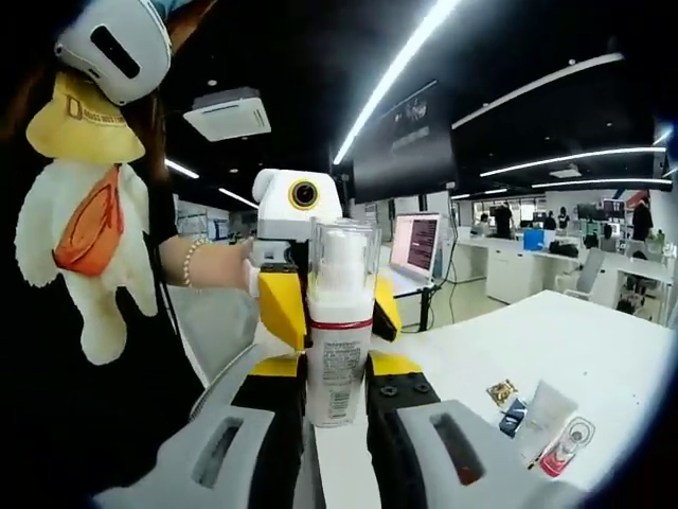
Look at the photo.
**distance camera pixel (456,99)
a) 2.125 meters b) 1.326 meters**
a

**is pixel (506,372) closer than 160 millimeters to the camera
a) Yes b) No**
b

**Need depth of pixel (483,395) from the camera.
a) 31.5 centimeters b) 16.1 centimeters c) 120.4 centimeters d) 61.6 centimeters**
a

